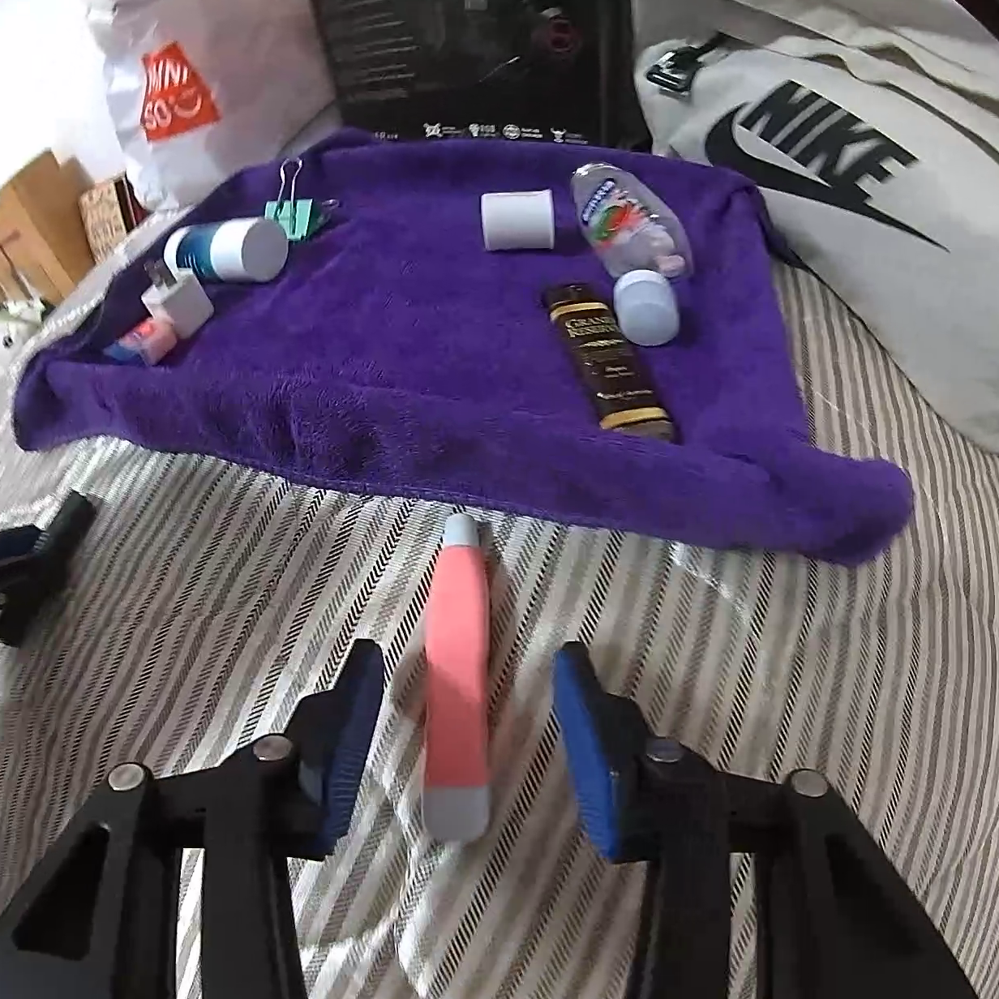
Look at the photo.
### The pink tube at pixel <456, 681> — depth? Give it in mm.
Roughly 119 millimetres.

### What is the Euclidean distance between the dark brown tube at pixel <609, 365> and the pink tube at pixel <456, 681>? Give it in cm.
Approximately 11.0 centimetres.

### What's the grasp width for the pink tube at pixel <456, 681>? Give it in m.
0.016 metres, roughly.

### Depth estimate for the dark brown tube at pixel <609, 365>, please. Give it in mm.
The dark brown tube at pixel <609, 365> sits about 155 millimetres away.

